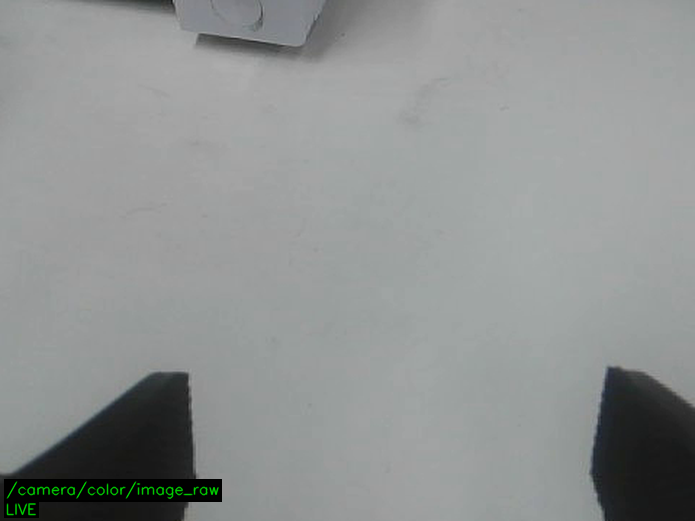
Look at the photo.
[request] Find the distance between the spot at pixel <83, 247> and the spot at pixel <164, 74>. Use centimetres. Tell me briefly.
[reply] Estimated: 15.6 centimetres.
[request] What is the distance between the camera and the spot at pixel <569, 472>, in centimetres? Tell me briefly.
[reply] 35.9 centimetres.
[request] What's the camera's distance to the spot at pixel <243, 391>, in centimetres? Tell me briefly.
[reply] 38.8 centimetres, roughly.
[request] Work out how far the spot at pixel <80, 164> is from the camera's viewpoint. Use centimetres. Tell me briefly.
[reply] About 48.1 centimetres.
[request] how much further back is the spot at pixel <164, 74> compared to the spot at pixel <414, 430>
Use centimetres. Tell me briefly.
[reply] Depth difference is 15.8 centimetres.
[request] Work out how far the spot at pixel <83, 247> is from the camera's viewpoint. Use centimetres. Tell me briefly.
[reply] 44.3 centimetres or so.
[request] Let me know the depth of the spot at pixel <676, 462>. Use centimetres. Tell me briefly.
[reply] It's about 9.1 centimetres away.
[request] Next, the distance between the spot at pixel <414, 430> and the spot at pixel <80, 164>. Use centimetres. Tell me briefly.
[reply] That's roughly 27.6 centimetres.
